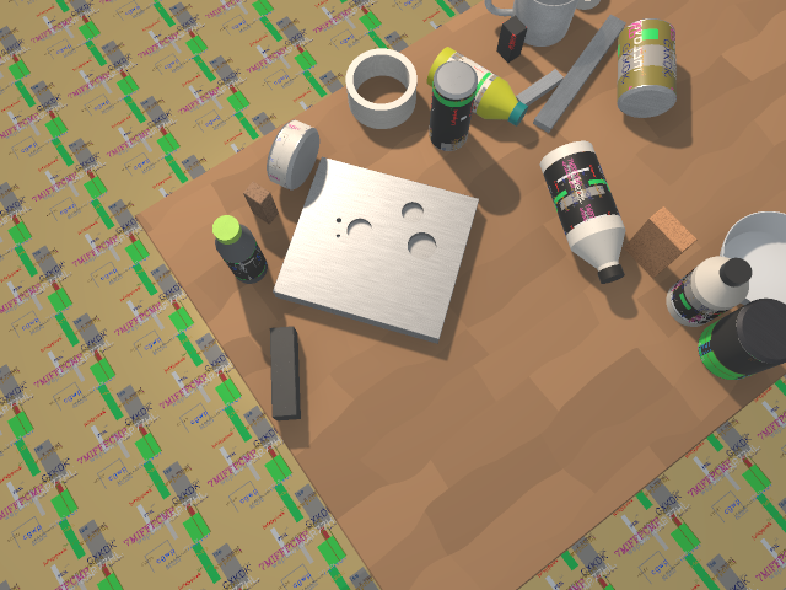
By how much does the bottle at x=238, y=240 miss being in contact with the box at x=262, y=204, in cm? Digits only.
4.1
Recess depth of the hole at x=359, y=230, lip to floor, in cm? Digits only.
0.6
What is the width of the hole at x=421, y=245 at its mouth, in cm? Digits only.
3.7
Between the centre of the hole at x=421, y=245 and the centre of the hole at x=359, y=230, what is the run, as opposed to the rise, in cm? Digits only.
8.2
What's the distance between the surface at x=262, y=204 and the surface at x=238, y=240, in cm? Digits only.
9.1
